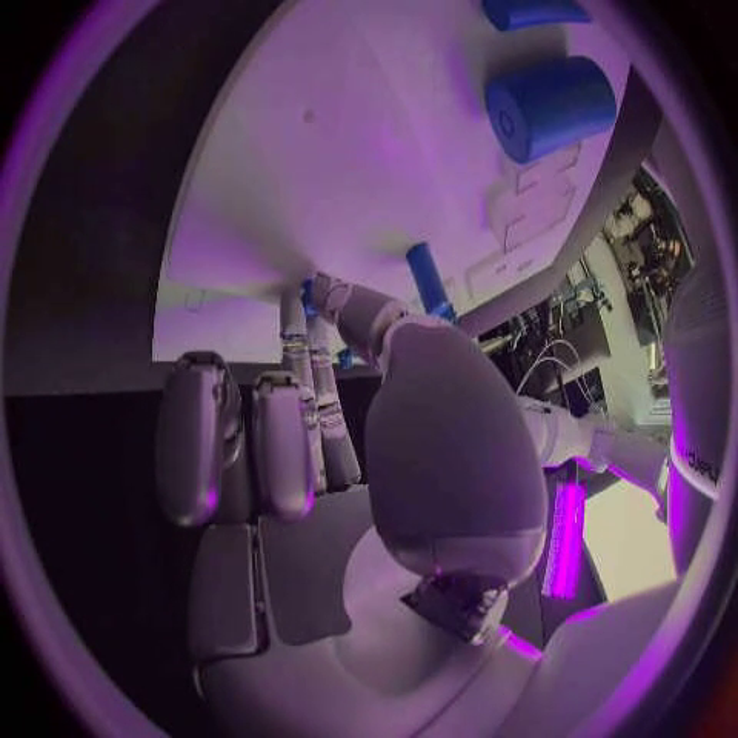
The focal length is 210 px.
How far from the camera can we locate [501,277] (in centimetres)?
23.3

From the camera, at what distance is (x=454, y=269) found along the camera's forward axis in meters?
0.191

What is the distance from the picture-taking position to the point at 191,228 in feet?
0.212

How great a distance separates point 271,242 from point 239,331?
88 mm

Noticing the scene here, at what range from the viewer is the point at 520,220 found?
114mm

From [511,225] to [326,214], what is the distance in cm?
13.2

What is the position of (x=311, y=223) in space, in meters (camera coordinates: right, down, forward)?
(-0.028, -0.061, 0.096)

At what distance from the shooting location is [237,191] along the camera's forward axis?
64mm

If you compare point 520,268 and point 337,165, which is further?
point 520,268

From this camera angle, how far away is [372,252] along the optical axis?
0.445ft

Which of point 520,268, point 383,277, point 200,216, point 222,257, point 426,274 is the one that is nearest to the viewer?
point 200,216

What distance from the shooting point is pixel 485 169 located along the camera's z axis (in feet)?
0.298

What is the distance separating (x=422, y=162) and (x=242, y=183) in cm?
8.4

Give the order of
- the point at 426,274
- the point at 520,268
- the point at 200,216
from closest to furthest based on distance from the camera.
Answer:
1. the point at 200,216
2. the point at 426,274
3. the point at 520,268

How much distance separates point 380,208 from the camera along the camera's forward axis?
103 millimetres

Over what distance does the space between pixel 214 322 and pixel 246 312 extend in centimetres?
2.7

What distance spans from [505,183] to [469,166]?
39mm

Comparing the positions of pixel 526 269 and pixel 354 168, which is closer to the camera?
pixel 354 168

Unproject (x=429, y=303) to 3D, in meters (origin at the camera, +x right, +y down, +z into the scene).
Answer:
(0.041, -0.033, 0.123)

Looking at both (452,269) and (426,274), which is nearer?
(426,274)

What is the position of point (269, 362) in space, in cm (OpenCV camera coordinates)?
(-11.5, -0.6, 23.7)

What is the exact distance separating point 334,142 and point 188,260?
83mm

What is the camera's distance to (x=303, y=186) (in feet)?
0.250
